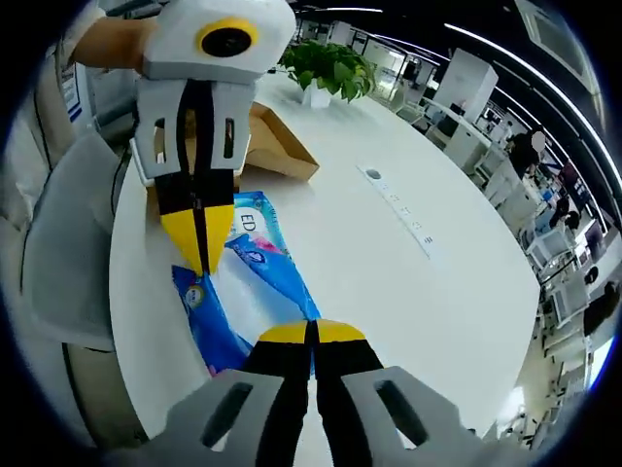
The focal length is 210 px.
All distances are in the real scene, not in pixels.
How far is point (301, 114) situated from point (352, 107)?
0.325 m

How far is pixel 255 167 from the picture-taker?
0.412 m

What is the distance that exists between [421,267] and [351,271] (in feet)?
0.490

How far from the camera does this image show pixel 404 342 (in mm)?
253

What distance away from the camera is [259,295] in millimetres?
124

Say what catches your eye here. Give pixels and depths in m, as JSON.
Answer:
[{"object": "potted plant", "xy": [326, 68], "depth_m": 0.540}]

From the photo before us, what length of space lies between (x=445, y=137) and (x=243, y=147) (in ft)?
14.954

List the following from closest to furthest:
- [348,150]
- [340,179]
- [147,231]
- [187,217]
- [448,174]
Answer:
[187,217], [147,231], [340,179], [348,150], [448,174]

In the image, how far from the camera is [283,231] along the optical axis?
33.0cm

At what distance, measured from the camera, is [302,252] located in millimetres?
315

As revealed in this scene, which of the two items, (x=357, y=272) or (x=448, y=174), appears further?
(x=448, y=174)

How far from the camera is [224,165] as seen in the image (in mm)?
113

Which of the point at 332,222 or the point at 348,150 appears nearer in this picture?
the point at 332,222

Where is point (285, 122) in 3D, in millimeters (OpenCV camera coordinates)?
(-84, -337, 574)

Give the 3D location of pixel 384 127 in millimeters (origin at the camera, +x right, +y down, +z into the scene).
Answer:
(298, -421, 733)

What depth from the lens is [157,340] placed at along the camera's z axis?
0.603 ft

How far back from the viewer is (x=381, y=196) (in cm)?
44.1

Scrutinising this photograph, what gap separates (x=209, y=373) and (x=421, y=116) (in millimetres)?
3119
